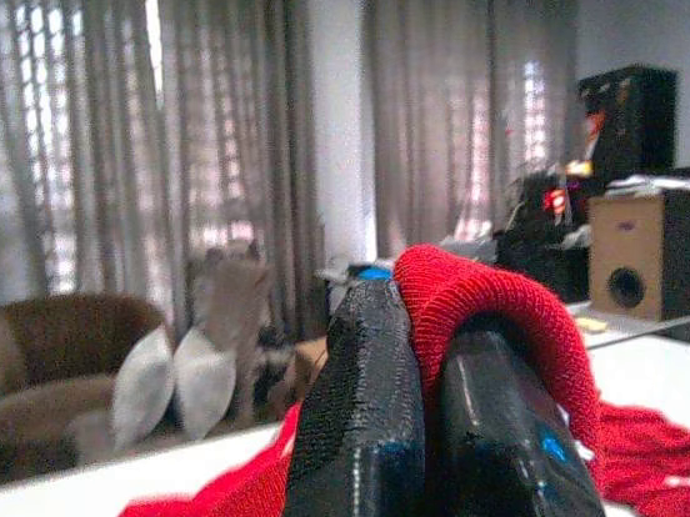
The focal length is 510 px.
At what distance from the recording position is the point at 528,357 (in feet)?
0.24

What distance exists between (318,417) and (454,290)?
0.085 ft

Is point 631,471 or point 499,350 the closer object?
point 499,350

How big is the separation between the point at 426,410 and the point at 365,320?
15 millimetres

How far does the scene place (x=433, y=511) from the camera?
6.1 centimetres

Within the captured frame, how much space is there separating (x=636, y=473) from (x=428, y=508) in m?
0.65

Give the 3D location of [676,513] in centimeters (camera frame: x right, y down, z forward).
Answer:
(33.6, 25.9, 50.2)

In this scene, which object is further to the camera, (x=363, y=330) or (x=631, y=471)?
(x=631, y=471)

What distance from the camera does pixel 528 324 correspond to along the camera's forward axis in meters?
0.07

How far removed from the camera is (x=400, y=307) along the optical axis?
0.08 meters

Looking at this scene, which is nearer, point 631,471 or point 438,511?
point 438,511

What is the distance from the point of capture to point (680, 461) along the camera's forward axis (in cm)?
58.6

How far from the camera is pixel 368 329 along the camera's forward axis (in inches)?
2.81

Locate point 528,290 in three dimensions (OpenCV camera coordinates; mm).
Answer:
(26, 5, 72)

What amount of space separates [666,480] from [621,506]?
0.06 metres

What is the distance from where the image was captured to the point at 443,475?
2.36 inches

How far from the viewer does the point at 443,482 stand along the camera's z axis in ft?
0.20

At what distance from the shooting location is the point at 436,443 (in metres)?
0.06

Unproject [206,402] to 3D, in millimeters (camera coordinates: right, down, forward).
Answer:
(-355, 372, 1328)
